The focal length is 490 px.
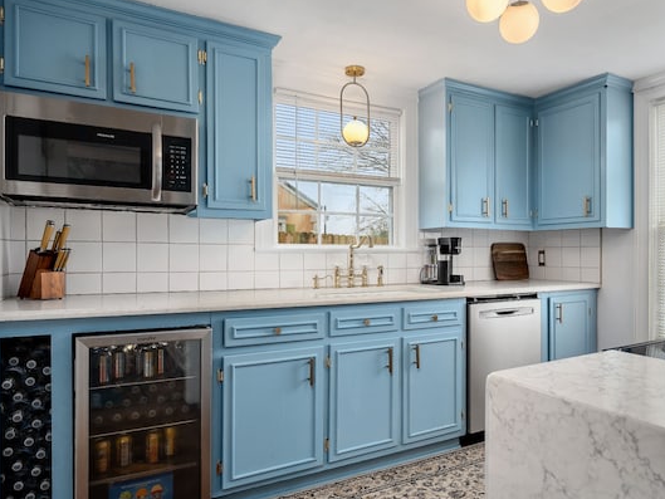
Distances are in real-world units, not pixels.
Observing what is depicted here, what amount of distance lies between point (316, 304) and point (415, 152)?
5.57 ft

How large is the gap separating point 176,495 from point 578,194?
10.2 feet

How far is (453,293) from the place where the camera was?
283 centimetres

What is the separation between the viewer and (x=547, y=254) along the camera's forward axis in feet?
12.9

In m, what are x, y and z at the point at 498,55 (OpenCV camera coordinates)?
(1.01, -1.18, 2.94)

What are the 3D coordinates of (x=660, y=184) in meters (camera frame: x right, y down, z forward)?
(2.24, -0.45, 3.22)

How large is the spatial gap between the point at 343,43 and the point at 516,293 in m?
1.84

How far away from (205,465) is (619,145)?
10.7ft

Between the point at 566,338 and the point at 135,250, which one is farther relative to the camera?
the point at 566,338

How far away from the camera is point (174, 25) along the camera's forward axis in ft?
8.14

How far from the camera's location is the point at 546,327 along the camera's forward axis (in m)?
3.22

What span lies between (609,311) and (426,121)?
6.30ft

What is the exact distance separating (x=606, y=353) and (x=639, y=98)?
2937 mm

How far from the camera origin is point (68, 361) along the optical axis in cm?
193

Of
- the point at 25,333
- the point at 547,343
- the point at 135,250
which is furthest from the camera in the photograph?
the point at 547,343

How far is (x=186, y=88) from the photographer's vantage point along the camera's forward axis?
250 centimetres

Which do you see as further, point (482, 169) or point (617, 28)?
point (482, 169)

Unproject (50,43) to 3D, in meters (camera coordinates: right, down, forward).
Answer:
(-1.25, -0.92, 2.25)

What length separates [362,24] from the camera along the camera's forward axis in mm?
2553

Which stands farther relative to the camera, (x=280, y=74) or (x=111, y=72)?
(x=280, y=74)

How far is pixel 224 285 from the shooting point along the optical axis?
2909mm

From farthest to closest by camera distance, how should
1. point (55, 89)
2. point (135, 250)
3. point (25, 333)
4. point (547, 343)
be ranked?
point (547, 343) > point (135, 250) > point (55, 89) > point (25, 333)

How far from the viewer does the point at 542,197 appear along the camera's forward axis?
12.0 feet
